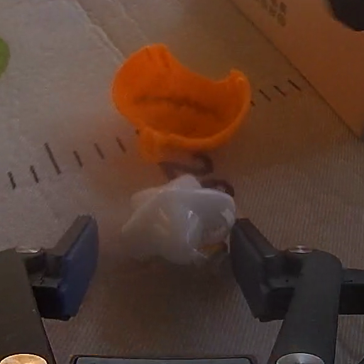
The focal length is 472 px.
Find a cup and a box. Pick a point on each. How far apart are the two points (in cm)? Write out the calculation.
Cup: at (182, 106), depth ≈ 20.3 cm
Box: at (338, 51), depth ≈ 21.1 cm
Difference in the image plane ≈ 7.9 cm
Depth difference = 21.1 - 20.3 = 0.8 cm
Straight-line distance = √(difference in the image plane² + depth difference²) = √(7.9² + 0.8²) = 7.9 cm
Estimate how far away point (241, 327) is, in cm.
14.1
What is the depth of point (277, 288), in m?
0.092
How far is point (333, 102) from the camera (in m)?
0.225
